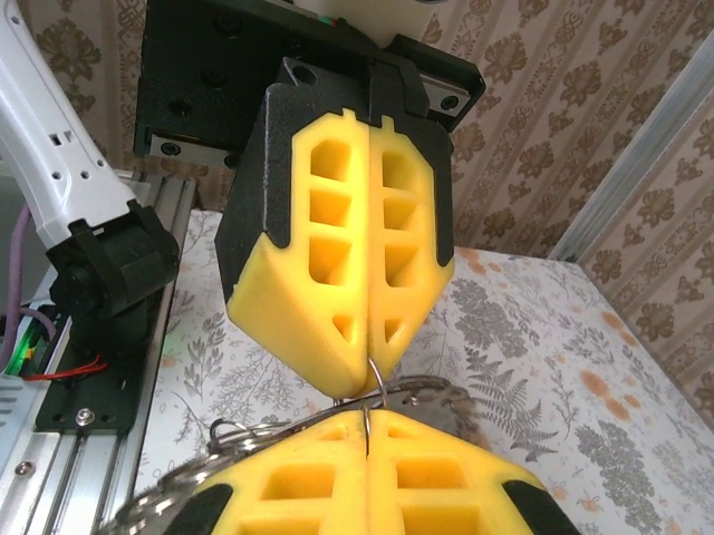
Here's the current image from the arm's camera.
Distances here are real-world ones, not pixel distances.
From pixel x=71, y=183 to pixel x=327, y=120 it is 29.5 cm.
The distance separating pixel x=276, y=196 and pixel x=380, y=229 is roughly 2.7 cm.
Measured point to point, pixel x=664, y=507 and pixel x=437, y=206 are 54.7 cm apart.
The distance between the lens and pixel x=437, y=206 is 11.5 cm.
Along the camera's viewing axis, pixel x=71, y=183 is 31.5 cm out.
The camera sees pixel x=327, y=120 at a depth of 10.3 cm.
